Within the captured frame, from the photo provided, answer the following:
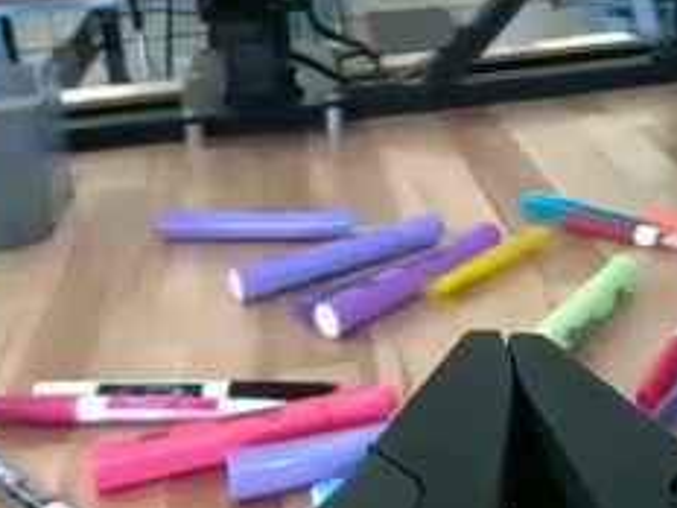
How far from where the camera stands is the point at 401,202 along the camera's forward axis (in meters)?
0.594

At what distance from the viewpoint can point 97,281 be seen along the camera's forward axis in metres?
0.538

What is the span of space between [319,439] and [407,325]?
4.32 inches

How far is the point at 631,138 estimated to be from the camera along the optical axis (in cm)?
65.4

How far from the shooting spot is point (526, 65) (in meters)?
0.778

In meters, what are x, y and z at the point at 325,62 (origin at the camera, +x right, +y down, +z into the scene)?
(-0.009, -0.156, 0.771)

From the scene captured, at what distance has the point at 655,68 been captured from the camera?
2.485ft

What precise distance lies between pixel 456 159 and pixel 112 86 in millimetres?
344

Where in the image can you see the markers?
(339, 270)

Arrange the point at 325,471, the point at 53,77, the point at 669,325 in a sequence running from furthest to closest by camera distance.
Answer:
the point at 53,77, the point at 669,325, the point at 325,471

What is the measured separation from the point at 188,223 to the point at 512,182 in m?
0.205

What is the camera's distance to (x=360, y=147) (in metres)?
0.690

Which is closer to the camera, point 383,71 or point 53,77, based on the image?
point 53,77

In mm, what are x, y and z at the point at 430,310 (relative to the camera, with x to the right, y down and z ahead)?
(47, 28, 469)

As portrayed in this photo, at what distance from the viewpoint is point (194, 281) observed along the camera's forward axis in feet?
1.734

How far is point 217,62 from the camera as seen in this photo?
31.59 inches

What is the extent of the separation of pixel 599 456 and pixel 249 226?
495mm

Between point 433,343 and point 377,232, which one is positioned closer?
point 433,343
